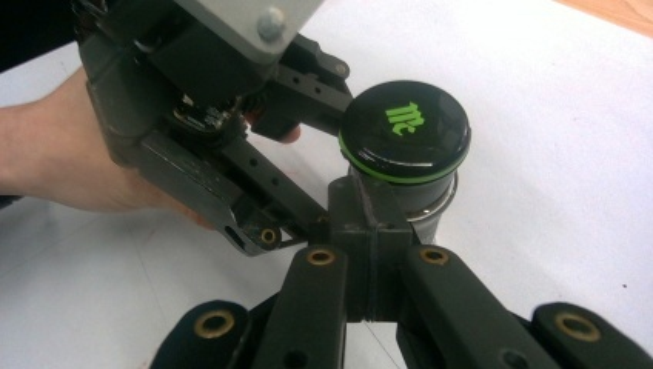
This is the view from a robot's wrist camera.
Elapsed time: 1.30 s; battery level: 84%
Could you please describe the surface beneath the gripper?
It is a smooth, white surface, like a tabletop.
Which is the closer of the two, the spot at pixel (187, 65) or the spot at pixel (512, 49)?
spot at pixel (187, 65)
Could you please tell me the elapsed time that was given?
1.30 s
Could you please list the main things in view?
Dark gripper parts, a hand, a black-lidded container, a white surface
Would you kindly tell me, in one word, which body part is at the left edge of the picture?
Hand
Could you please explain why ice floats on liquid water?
Ice floats because it is less dense than liquid water.
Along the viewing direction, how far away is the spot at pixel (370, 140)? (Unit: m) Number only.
0.101
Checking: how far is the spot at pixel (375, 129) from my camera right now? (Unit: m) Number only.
0.103
